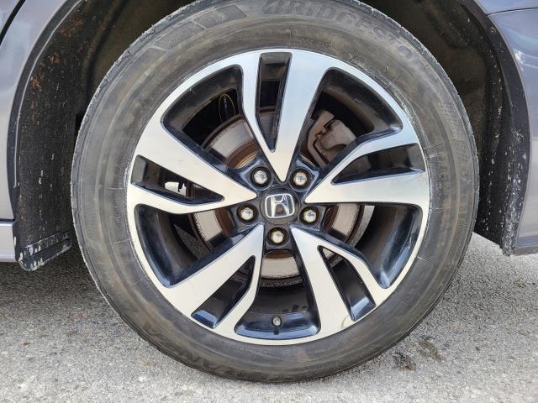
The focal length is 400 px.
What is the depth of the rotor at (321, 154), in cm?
73.0
